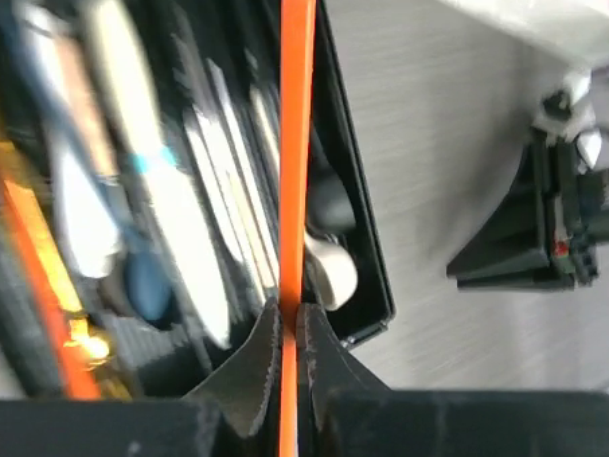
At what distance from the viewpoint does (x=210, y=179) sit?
0.326 metres

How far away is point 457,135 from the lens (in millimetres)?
428

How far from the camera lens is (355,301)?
36.7cm

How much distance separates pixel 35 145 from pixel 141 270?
85 millimetres

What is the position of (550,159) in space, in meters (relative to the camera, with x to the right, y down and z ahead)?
(0.183, -0.051, 0.390)

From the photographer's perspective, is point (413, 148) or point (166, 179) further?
point (413, 148)

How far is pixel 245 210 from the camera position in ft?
1.119

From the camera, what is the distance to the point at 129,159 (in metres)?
0.298

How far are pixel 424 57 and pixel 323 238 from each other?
6.42 inches

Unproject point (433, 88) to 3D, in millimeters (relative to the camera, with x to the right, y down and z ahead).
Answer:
(99, -108, 407)

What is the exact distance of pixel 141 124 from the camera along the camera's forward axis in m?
0.294

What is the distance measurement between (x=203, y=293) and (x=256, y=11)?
0.577 feet

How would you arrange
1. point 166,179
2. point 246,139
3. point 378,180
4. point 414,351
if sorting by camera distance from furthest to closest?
point 414,351, point 378,180, point 246,139, point 166,179

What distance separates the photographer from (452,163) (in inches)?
16.93

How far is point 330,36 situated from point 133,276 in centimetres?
17.7

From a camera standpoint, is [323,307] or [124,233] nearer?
[124,233]

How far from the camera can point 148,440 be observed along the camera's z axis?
0.107 ft

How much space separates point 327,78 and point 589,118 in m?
0.238

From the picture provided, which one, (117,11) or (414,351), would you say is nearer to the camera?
(117,11)

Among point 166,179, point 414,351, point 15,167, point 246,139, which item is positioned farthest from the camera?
point 414,351

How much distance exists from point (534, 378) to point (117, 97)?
1.562ft

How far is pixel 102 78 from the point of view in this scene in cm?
28.3

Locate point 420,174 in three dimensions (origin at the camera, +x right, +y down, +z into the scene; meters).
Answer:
(0.091, -0.043, 0.416)
